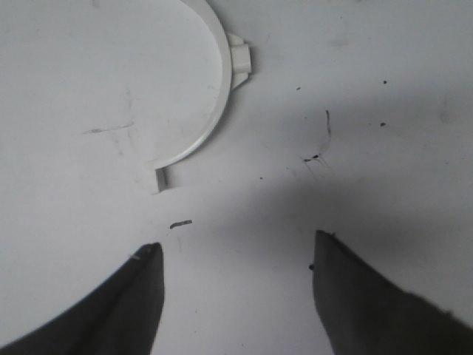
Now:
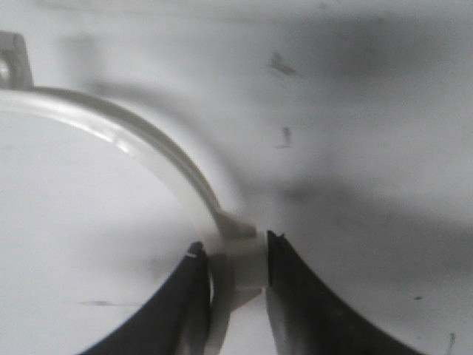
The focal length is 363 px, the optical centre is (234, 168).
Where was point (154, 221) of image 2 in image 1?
[129, 66]
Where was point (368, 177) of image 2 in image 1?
[256, 13]
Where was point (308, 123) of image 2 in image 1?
out of view
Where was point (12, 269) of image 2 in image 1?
[41, 116]
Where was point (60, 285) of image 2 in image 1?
[74, 122]
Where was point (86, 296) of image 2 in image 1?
[92, 128]
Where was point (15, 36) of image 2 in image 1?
out of view
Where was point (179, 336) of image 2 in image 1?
on the gripper
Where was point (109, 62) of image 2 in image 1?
out of view
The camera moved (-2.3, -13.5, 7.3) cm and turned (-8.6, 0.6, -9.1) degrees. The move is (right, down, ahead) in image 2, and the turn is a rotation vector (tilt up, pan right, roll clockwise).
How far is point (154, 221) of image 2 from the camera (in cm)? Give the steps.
Same point in image 1: (129, 66)
Lens distortion: small
Without the rotation = (129, 66) rotated by (8.6, -0.6, 9.1) degrees = (142, -13)
Shift in y = -13 - 221 = -234 px
Pixels from centre = -13 - 168 = -181 px
Depth = (focal length * move down - pixels from centre * move ahead) / shift = (363 * (-13.5) - (-181) * 7.3) / (-234) = (-4900.5 - (-1321.3)) / (-234) = -3579.2 / (-234) = 15.3 cm
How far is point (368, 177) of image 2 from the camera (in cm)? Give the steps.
Same point in image 1: (256, 13)
Lens distortion: small
Without the rotation = (256, 13) rotated by (8.6, -0.6, 9.1) degrees = (284, -50)
Shift in y = -50 - 177 = -227 px
Pixels from centre = -50 - 168 = -218 px
Depth = (focal length * move down - pixels from centre * move ahead) / shift = (363 * (-13.5) - (-218) * 7.3) / (-227) = (-4900.5 - (-1591.4)) / (-227) = -3309.1 / (-227) = 14.6 cm
